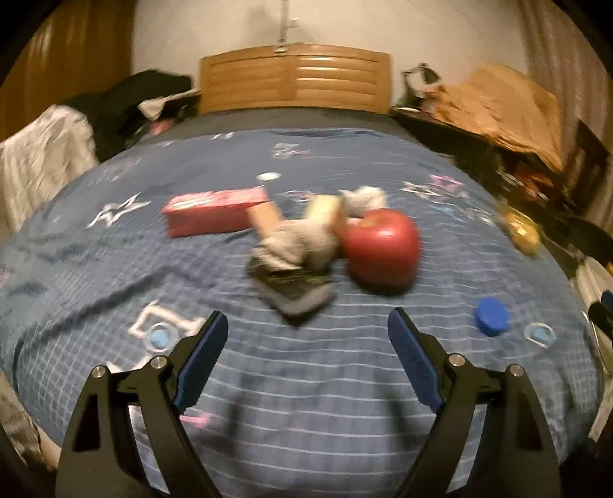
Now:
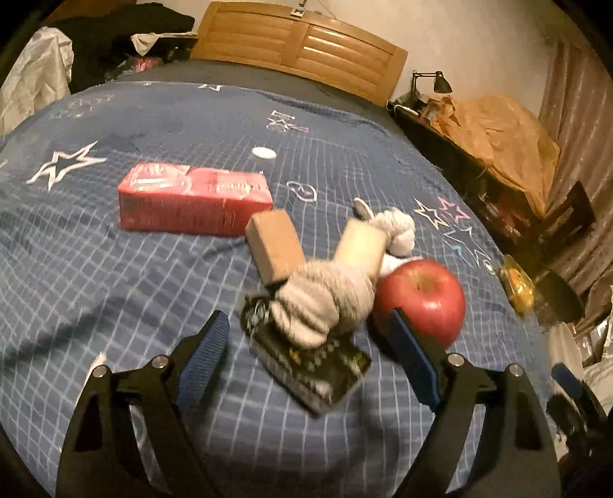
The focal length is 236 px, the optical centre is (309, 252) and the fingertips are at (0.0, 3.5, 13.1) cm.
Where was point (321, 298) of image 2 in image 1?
[289, 240]
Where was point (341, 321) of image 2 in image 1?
[310, 256]
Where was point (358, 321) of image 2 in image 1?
[323, 256]
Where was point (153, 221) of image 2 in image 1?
[189, 228]
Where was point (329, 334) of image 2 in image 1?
[302, 265]
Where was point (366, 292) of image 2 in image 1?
[327, 235]
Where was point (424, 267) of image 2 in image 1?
[375, 214]
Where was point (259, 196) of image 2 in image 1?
[258, 198]
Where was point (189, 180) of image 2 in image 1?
[211, 199]
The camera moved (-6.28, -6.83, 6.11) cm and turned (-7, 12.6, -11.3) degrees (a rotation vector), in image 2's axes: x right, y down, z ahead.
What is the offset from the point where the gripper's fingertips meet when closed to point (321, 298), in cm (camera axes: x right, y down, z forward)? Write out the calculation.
Same point in image 1: (289, 240)
Lens distortion: small
With the camera's turn undone = (289, 240) rotated by (7, -12.6, 11.3) degrees = (240, 200)
Shift in y = 200 - 298 = -98 px
Pixels from centre = 200 - 252 = -52 px
Depth = (focal length * move down - pixels from centre * move ahead) / shift = (236 * (-6.83) - (-52) * 6.11) / (-98) = (-1611.88 - (-317.72)) / (-98) = -1294.16 / (-98) = 13.2 cm
Right of the camera = (x - centre x) * depth / focal length = (321 - 309) * 13.2 / 236 = 0.7 cm
Down from the camera = (y - centre y) * depth / focal length = (298 - 252) * 13.2 / 236 = 2.6 cm
From the fingertips = (right, down, depth) - fingertips = (0.7, 2.6, 13.2) - (0.0, 3.5, 13.1) = (0.7, -0.9, 0.1) cm
Between the fingers? yes
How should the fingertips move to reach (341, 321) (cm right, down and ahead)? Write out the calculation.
Same point in image 1: (310, 256)
Lens distortion: small
With the camera's turn undone = (310, 256) rotated by (7, -12.6, 11.3) degrees = (260, 222)
Shift in y = 222 - 321 = -99 px
Pixels from centre = 222 - 252 = -30 px
Depth = (focal length * move down - pixels from centre * move ahead) / shift = (236 * (-6.83) - (-30) * 6.11) / (-99) = (-1611.88 - (-183.3)) / (-99) = -1428.58 / (-99) = 14.4 cm
Right of the camera: about 2.0 cm
Down from the camera: about 4.4 cm
From the fingertips = (right, down, depth) - fingertips = (2.0, 4.4, 14.4) - (0.0, 3.5, 13.1) = (2.0, 0.9, 1.3) cm
Between the fingers? maybe
